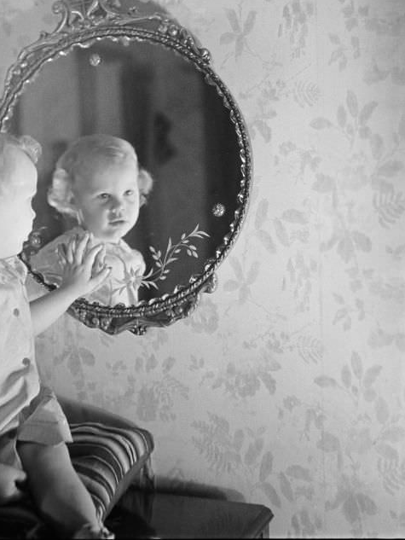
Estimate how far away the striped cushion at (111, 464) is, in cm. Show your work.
Edge pixels: (104, 423), (104, 519)
Actual span ~ 15.9 cm
Span in pixels = 519 - 423 = 96 px
Focal length ~ 810 px
Depth = focal length * actual span / span in pixels = 810 * 15.9 / 96 = 134.2 cm
